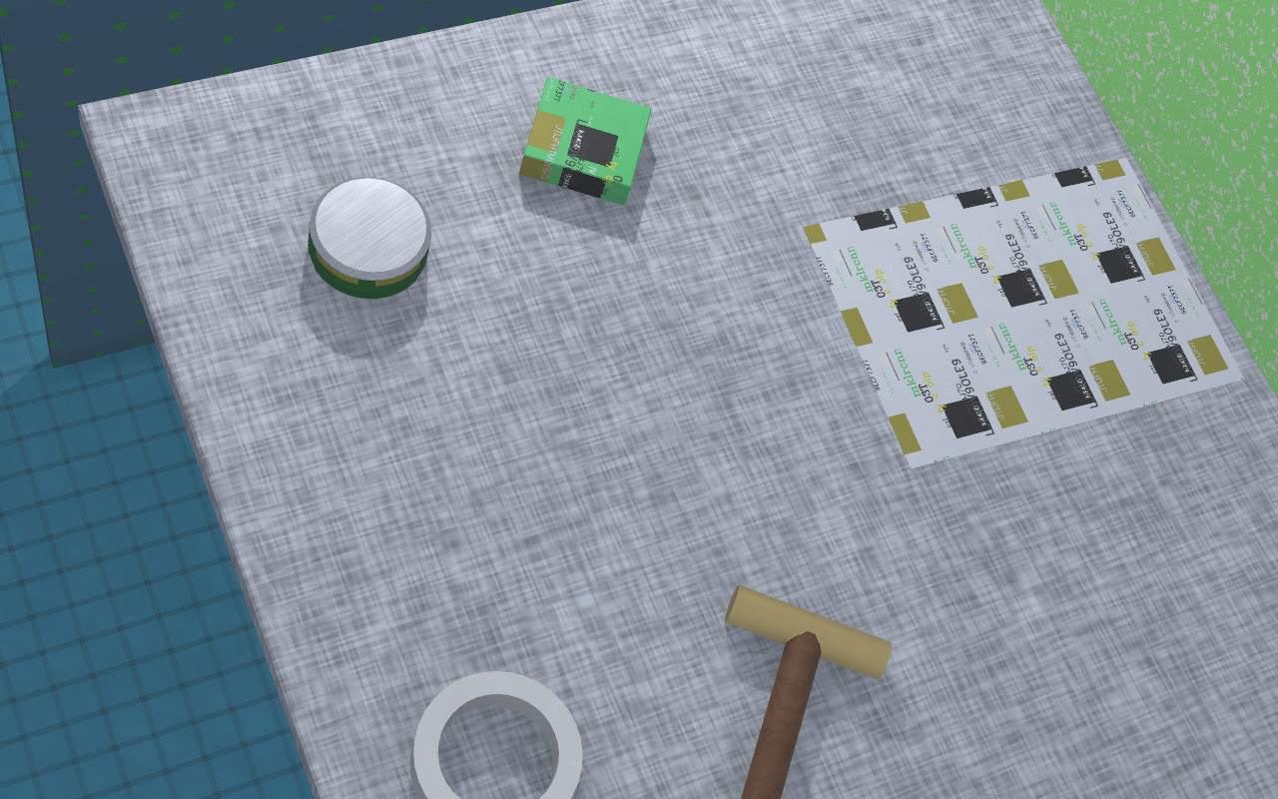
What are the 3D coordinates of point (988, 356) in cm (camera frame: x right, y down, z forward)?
(26.4, -3.3, 138.9)

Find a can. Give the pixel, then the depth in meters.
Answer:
[368,238], 1.285 meters

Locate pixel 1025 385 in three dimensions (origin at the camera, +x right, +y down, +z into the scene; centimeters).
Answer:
(29.0, -1.1, 138.4)

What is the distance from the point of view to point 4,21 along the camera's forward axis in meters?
1.629

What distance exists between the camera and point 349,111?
1.372 metres

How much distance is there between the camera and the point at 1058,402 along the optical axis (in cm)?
138.3

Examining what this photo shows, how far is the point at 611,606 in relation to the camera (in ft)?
4.053

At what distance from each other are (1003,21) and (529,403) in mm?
559

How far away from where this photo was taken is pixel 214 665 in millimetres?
2077

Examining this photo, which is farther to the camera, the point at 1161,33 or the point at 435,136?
the point at 1161,33

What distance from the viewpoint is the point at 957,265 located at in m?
1.421

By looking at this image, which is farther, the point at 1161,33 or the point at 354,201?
the point at 1161,33

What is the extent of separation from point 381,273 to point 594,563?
24.9cm

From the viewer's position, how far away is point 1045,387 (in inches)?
54.60

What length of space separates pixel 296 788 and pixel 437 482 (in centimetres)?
90.0

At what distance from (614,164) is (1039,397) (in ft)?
1.189

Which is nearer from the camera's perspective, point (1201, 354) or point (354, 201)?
point (354, 201)

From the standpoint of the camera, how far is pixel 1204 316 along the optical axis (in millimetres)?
1448
